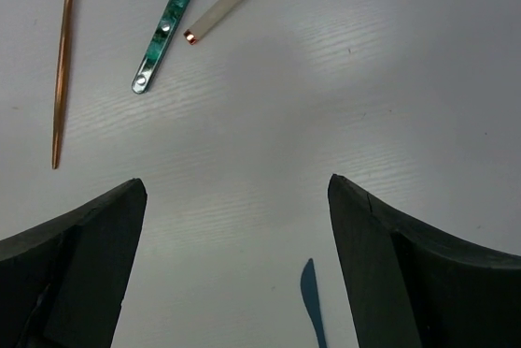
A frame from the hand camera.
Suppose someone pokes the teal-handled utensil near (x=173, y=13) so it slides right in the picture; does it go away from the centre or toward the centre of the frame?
Toward the centre
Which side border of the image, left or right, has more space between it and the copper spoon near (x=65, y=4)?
Right
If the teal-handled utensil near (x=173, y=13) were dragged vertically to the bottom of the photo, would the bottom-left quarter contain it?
Yes
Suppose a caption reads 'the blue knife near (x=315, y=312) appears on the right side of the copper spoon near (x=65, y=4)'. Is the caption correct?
Yes
